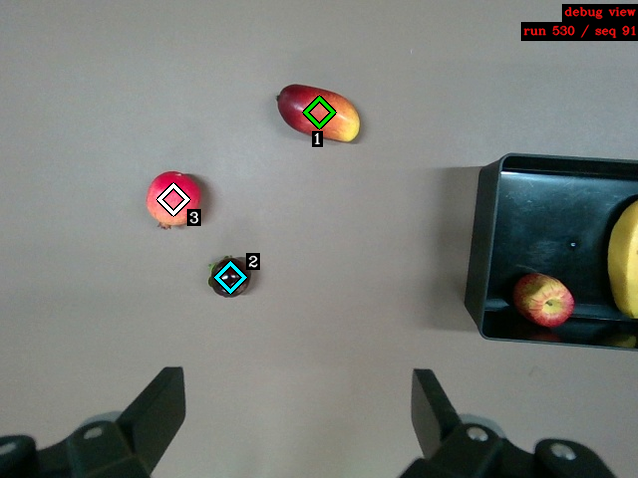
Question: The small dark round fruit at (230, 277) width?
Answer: 5.9 cm

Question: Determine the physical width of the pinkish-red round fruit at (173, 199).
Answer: 7.0 cm

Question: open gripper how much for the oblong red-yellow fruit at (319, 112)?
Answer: 6.4 cm

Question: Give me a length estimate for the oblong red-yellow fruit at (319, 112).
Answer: 11.9 cm

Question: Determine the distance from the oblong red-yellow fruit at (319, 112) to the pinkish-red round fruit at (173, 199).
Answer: 23.7 cm

